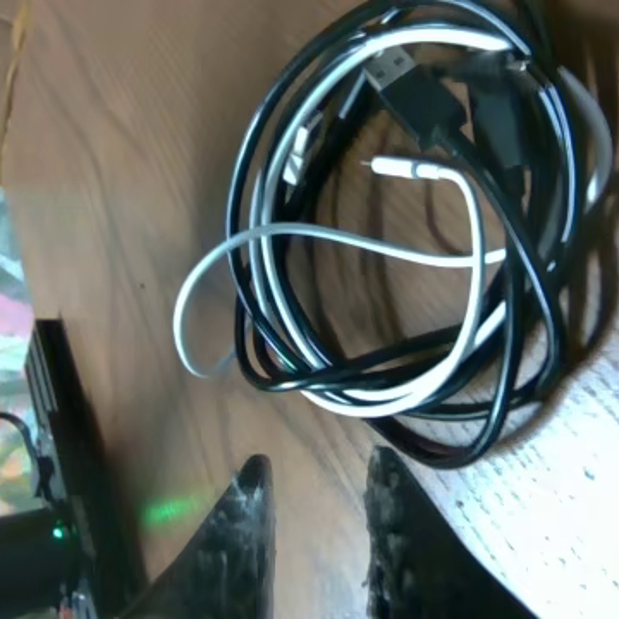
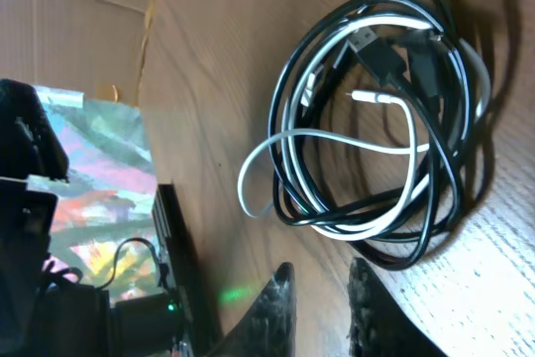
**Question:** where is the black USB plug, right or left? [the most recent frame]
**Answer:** right

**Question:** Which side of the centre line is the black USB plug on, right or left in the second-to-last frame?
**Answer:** right

